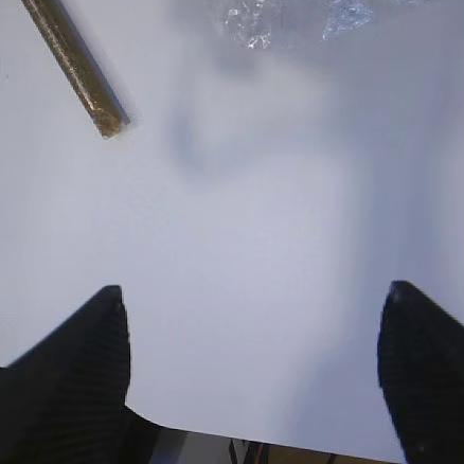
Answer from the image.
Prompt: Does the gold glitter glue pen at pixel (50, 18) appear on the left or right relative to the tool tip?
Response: Left

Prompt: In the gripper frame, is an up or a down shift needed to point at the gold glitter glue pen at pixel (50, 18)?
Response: Up

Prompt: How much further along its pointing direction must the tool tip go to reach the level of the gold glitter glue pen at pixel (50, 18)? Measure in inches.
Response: About 7.4 in

